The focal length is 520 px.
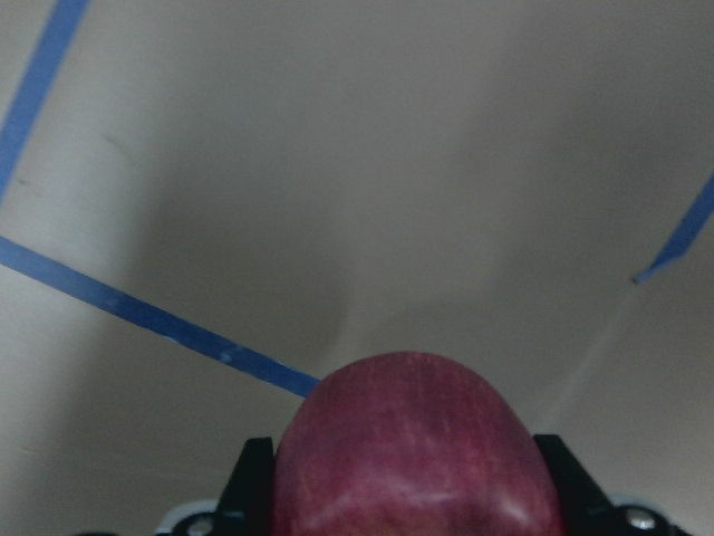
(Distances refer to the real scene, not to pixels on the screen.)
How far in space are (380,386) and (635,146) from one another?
5.45 inches

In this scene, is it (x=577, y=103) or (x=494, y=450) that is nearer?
(x=494, y=450)

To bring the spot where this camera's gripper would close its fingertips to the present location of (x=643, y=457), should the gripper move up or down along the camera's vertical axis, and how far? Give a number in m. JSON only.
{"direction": "down", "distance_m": 0.025}

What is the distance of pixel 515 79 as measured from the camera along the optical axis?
0.625ft

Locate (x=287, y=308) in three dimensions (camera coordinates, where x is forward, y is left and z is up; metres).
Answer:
(0.203, 0.029, -0.015)

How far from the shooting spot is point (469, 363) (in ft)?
0.698

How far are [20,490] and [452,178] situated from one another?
217mm

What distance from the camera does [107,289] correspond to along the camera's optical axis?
0.198 m

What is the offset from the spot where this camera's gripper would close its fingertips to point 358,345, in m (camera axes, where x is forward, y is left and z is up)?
(0.048, 0.013, 0.027)

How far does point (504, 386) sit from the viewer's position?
216 millimetres

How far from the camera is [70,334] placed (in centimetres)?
20.0

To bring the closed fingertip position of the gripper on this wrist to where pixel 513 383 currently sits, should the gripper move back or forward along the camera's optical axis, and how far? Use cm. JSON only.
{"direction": "forward", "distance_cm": 5.6}

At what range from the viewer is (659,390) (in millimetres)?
221

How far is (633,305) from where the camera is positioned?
212 millimetres

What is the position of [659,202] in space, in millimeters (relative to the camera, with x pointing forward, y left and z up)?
(203, -118, 27)

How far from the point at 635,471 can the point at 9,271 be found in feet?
0.890

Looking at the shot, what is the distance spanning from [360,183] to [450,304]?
60 millimetres

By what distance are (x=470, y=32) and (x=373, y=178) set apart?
0.062 metres

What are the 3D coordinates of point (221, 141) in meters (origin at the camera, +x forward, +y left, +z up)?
(0.189, 0.051, 0.047)

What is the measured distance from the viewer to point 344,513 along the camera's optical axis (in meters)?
0.123

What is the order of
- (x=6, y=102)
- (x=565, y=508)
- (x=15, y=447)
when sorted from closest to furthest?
(x=565, y=508) < (x=6, y=102) < (x=15, y=447)

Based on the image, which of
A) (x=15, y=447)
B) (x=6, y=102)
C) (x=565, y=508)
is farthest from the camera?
(x=15, y=447)

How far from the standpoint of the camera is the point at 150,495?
0.217 meters

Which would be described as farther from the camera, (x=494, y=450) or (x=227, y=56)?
(x=227, y=56)

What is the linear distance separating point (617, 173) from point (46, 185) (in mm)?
214

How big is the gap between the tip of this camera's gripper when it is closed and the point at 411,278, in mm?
70
